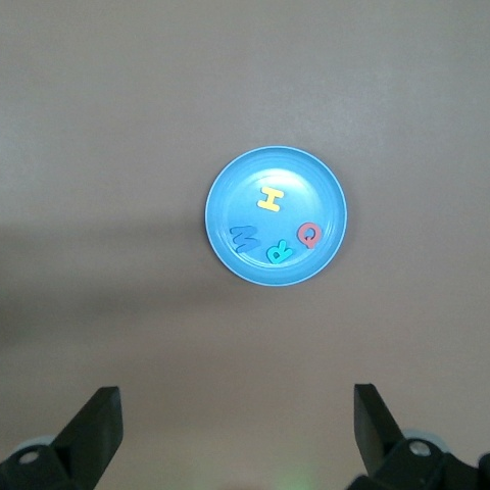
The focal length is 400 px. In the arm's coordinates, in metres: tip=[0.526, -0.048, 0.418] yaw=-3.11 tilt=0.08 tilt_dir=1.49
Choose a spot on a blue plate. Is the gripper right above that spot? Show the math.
Blue plate: pixel (277, 204)
Where the gripper would land: (256, 232)
Error right in the picture ≈ 0.030 m
Error up in the picture ≈ 0.040 m
Picture right, in the arm's axes = (cos(yaw), sin(yaw)) = (cos(-3.11), sin(-3.11)) = (-1.000, -0.032)
Picture up, in the arm's axes = (-sin(yaw), cos(yaw)) = (0.032, -1.000)
Move = error right × picture right + error up × picture up = 0.030 × (-1.000, -0.032) + 0.040 × (0.032, -1.000) = (-0.029, -0.041) m
New position = tip + move = (0.526, -0.048) + (-0.029, -0.041) = (0.497, -0.089) m
Length of the move = √((-0.029)² + (-0.041)²) = 0.050 m
Lined up (within 0.02 m)? 0.050 ≥ 0.02, so no
